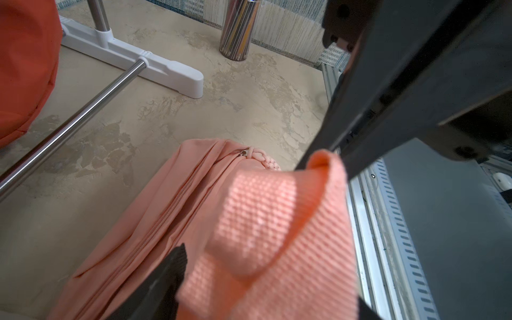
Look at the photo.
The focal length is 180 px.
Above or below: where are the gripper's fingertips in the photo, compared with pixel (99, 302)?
In the photo, the gripper's fingertips are above pixel (99, 302).
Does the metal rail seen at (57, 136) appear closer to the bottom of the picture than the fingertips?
No.
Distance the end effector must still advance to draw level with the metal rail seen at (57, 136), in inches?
Close to 6 in.
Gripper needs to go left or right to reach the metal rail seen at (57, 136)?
Left.
